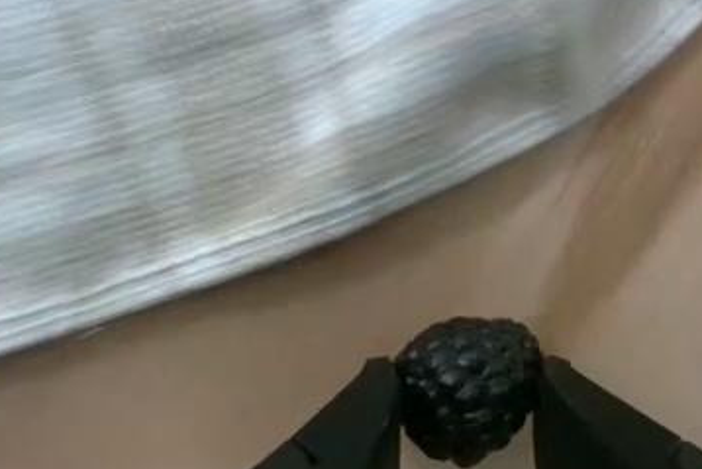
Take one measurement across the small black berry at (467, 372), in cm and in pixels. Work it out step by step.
True size ≈ 2.4 cm
Edge pixels: (464, 468), (470, 319)
Size in pixels = √((470 − 464)² + (468 − 319)²) = 149 px
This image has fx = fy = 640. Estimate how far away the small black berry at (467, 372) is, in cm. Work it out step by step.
Depth = focal length × true size ÷ size in pixels = 640 × 2.4 ÷ 149 = 10.3 cm
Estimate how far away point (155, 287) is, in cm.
10.3
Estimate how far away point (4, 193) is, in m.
0.097
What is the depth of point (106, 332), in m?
0.106
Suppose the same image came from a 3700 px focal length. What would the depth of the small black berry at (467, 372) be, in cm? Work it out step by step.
Depth = focal length × true size ÷ size in pixels = 3700 × 2.4 ÷ 149 = 59.6 cm
